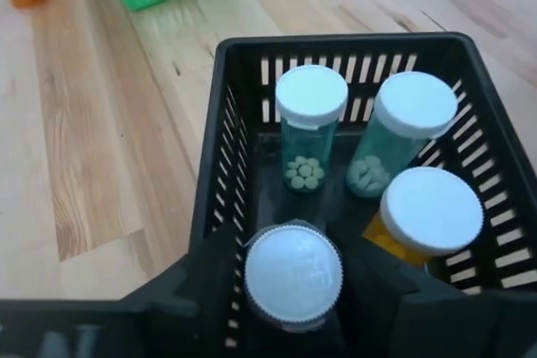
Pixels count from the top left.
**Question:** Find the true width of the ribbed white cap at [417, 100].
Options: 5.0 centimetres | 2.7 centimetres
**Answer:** 2.7 centimetres

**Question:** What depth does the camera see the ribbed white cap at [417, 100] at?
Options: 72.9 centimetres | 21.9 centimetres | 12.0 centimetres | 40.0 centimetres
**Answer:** 12.0 centimetres

